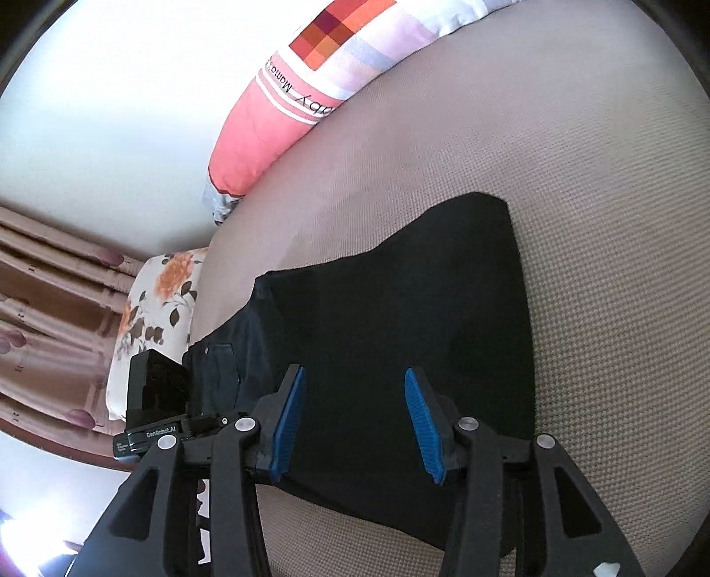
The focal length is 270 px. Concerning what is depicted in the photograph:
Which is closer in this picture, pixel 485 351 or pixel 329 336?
pixel 485 351

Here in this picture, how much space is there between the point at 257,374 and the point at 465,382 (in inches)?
9.89

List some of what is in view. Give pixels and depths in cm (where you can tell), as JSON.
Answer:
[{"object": "beige woven mattress", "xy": [599, 221]}, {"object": "orange-flowered cushion", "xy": [155, 310], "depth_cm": 68.4}]

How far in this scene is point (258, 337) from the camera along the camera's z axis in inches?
12.73

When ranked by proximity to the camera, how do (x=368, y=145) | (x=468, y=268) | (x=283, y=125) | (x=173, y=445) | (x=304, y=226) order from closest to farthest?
(x=173, y=445), (x=468, y=268), (x=368, y=145), (x=304, y=226), (x=283, y=125)

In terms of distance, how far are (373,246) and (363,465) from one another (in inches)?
6.87

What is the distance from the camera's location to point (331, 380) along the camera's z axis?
21.2cm

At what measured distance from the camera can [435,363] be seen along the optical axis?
0.153m

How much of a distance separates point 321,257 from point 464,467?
25.0 cm

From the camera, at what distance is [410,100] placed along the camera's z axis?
0.831 feet

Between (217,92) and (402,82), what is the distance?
400 mm

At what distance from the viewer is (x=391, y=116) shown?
269 mm

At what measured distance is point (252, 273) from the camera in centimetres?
41.6

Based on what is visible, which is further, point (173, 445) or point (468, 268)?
point (468, 268)

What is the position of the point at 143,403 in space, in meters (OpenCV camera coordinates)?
(-0.192, 0.093, 0.183)

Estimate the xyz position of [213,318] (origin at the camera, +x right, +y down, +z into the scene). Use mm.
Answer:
(-293, 36, 518)

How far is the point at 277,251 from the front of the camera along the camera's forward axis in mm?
370

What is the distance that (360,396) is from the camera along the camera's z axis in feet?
0.618
